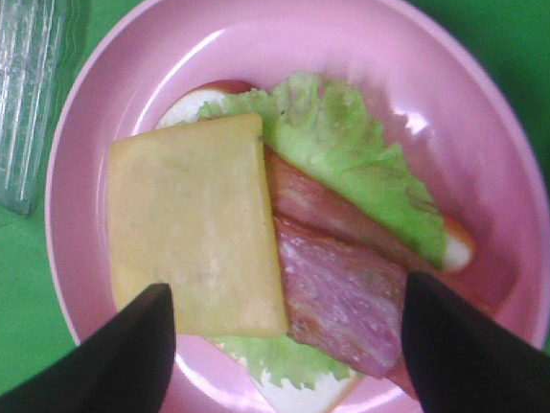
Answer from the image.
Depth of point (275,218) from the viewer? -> ~17.9 cm
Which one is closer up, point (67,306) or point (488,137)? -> point (488,137)
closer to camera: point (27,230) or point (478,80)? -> point (478,80)
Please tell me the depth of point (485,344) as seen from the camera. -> ~8.5 cm
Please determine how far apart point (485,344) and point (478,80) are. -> ~8.6 cm
